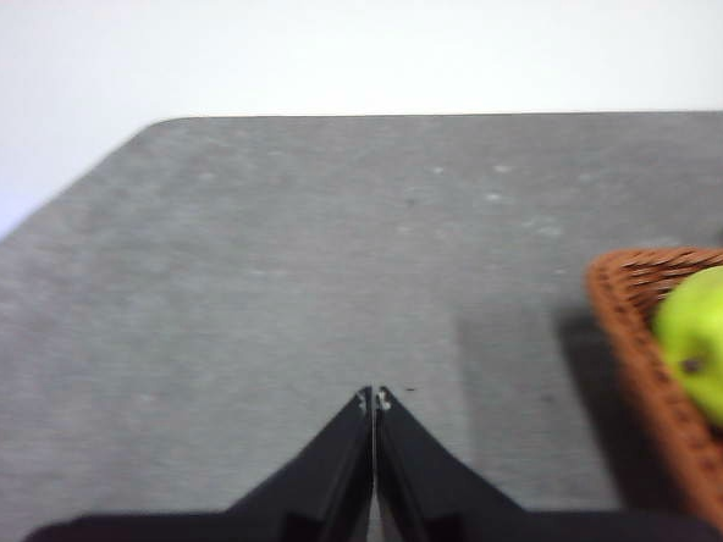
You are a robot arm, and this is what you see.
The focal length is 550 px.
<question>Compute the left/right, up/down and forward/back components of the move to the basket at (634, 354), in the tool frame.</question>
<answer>10.5 centimetres right, 3.1 centimetres down, 8.8 centimetres forward</answer>
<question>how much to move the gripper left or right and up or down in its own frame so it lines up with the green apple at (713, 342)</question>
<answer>13.7 centimetres right, 2.6 centimetres down</answer>
